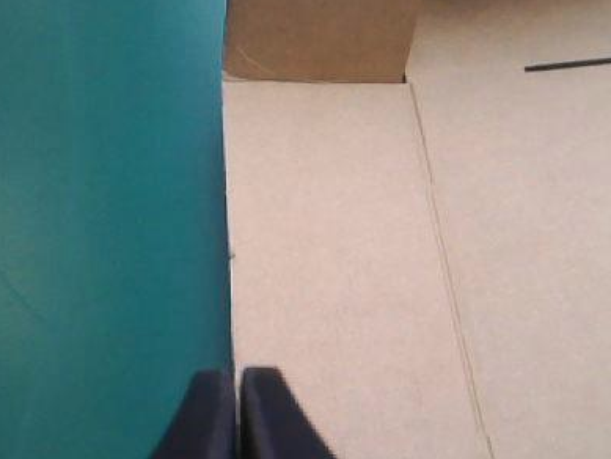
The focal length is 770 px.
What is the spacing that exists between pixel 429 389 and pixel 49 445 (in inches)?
6.45

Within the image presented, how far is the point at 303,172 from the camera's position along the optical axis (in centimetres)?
39.2

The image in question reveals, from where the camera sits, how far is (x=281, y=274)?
36.3cm

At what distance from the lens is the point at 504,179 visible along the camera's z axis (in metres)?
0.385

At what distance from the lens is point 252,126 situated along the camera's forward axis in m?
0.406

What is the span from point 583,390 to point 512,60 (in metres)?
0.177

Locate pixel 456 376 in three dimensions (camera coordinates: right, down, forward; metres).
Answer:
(0.063, 0.062, 0.338)

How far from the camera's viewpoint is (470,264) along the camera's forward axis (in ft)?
1.192

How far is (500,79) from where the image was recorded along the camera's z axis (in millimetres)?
415

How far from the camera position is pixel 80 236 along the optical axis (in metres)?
0.377

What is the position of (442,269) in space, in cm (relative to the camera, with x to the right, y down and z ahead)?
(6.2, 1.8, 36.3)

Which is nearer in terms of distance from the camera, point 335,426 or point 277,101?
point 335,426

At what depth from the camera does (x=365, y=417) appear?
0.330 meters

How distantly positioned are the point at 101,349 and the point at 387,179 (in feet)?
0.523

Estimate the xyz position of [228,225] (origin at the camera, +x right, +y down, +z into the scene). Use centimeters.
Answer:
(-3.8, -0.2, 37.7)

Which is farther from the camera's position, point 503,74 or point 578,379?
point 503,74

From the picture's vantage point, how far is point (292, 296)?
35.8cm

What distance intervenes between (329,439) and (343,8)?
0.672 ft

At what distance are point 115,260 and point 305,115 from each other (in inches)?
4.91

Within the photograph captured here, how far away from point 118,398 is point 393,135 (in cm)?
18.7

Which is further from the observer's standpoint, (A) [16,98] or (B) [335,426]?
(A) [16,98]
